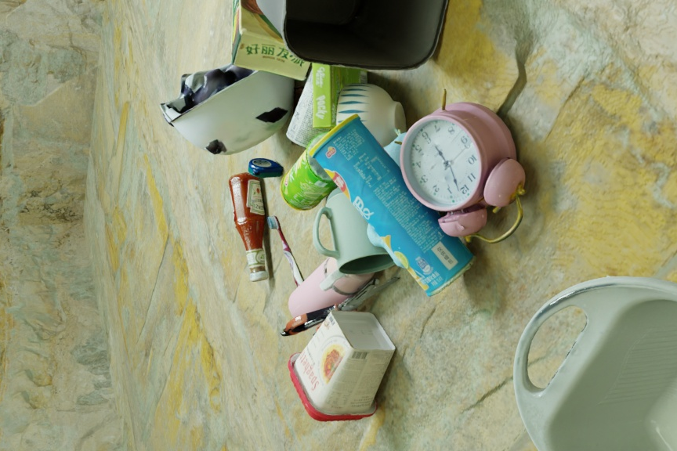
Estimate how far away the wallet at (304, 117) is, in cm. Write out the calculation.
Edges: (311, 81), (288, 139)
Physical span parallel to the image plane ≈ 9.9 cm
Apparent span = √((311 − 288)² + (139 − 81)²) = 62 px
Focal length ≈ 720 px
Depth = focal length × physical span ÷ apparent span = 720 × 9.9 ÷ 62 = 115.0 cm
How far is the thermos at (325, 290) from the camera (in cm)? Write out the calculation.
Edges: (290, 315), (373, 275)
Physical span parallel to the image plane ≈ 13.4 cm
Apparent span = √((373 − 290)² + (315 − 275)²) = 92 px
Depth = focal length × physical span ÷ apparent span = 720 × 13.4 ÷ 92 = 104.9 cm
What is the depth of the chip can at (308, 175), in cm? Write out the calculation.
Edges: (328, 133), (281, 194)
Physical span parallel to the image plane ≈ 11.0 cm
Apparent span = √((328 − 281)² + (194 − 133)²) = 77 px
Depth = focal length × physical span ÷ apparent span = 720 × 11.0 ÷ 77 = 102.9 cm
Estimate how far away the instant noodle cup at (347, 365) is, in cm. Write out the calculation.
Edges: (341, 311), (341, 420)
Physical span parallel to the image plane ≈ 15.1 cm
Apparent span = 420 − 311 = 109 px
Depth = focal length × physical span ÷ apparent span = 720 × 15.1 ÷ 109 = 99.7 cm
